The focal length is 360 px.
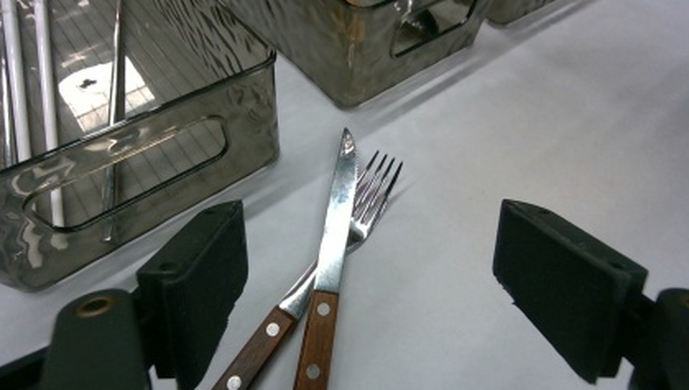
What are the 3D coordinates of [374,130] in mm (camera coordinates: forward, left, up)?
(247, -20, 44)

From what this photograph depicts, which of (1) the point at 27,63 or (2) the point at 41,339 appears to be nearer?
(2) the point at 41,339

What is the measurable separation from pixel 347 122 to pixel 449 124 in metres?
0.074

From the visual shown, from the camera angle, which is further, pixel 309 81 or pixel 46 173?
pixel 309 81

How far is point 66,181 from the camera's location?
0.451 ft

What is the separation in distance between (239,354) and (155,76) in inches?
7.95

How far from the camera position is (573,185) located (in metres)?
0.237

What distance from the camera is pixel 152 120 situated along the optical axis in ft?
0.464

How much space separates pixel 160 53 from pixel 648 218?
0.356m

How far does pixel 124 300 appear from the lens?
0.062 m

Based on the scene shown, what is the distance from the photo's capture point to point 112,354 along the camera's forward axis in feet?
0.166

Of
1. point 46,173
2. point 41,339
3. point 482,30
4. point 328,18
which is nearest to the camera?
point 46,173

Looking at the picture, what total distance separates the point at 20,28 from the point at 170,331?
1.074 feet

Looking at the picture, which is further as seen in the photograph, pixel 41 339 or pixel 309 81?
pixel 309 81

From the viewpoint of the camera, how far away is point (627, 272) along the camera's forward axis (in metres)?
0.063

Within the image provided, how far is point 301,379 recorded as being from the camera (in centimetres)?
15.4

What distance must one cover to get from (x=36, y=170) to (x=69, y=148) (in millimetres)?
13

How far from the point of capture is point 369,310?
0.182 m

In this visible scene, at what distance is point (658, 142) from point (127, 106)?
0.381 metres

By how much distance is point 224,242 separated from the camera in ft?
0.266

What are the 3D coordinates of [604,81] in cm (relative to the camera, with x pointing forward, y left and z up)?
(29.7, -21.8, 9.5)

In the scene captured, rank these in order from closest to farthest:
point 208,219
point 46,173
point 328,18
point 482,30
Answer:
point 208,219, point 46,173, point 328,18, point 482,30

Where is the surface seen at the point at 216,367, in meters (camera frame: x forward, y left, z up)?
(0.162, 0.059, -0.079)
